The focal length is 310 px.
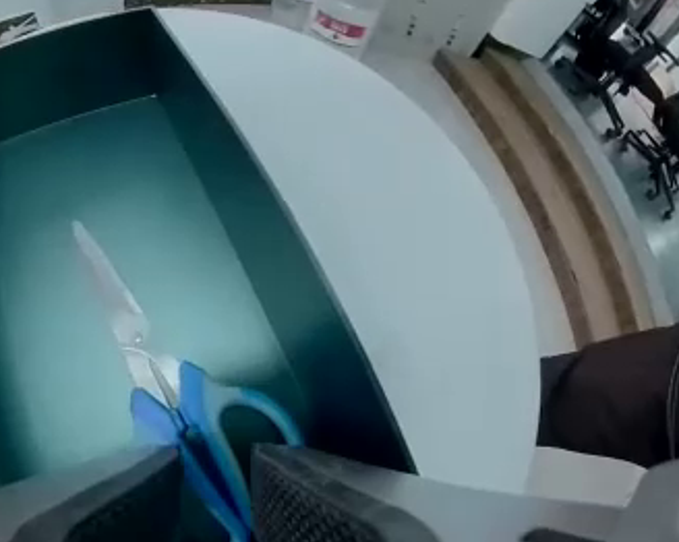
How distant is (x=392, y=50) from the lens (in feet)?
5.60

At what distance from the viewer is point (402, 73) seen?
1.64 m

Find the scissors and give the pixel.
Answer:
[216,437]

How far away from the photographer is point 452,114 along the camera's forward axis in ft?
5.38

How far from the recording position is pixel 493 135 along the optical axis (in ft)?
5.52

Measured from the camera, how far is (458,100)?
1730 millimetres
